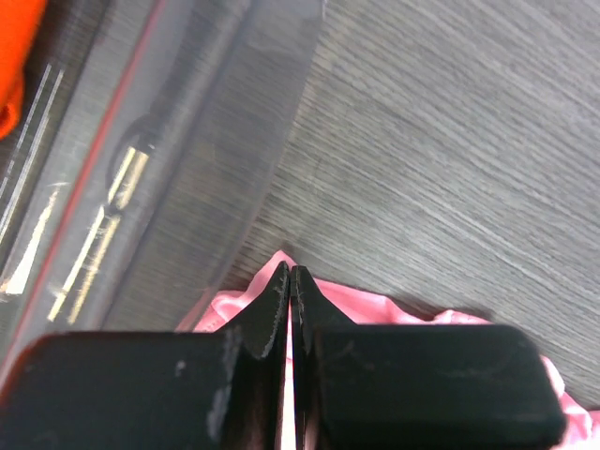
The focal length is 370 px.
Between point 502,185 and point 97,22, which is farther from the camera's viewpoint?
point 502,185

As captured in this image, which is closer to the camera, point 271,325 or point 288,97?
point 271,325

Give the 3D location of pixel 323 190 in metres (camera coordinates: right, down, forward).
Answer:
(0.009, -0.015, 0.152)

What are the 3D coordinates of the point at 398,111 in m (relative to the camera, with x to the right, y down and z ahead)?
(0.039, -0.046, 0.146)

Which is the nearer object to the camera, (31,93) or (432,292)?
(31,93)

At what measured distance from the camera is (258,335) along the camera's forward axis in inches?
3.05

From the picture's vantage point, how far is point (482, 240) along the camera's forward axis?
165mm

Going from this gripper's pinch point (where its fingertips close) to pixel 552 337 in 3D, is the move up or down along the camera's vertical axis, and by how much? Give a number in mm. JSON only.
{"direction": "down", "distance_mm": 37}

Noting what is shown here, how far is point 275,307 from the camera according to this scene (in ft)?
0.316

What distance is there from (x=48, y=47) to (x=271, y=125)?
0.272 ft

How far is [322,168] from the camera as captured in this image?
0.150 meters

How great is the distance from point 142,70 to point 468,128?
0.129 m

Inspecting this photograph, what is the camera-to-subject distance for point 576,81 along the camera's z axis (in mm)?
149

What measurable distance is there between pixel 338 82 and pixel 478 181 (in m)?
0.073

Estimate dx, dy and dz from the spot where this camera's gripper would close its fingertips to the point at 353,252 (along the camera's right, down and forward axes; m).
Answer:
(0.026, -0.007, 0.011)

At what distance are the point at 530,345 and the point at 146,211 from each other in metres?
0.142

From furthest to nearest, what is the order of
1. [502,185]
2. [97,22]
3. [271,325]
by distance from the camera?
[502,185] > [97,22] > [271,325]

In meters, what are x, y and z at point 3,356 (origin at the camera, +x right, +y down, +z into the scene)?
(-0.130, 0.057, 0.159)

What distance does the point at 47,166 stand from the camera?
0.140m

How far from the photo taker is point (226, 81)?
0.452 feet

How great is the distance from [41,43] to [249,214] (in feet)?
0.313

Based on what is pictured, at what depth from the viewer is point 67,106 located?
13.5 cm

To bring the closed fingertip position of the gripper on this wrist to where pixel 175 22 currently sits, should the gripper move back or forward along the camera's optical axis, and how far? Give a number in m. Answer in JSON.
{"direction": "back", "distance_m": 0.018}

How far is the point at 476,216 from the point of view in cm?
16.1

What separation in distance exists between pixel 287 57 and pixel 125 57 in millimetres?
59

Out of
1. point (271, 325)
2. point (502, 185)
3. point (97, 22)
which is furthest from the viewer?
point (502, 185)

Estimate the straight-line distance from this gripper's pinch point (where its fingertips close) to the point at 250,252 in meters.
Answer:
0.021
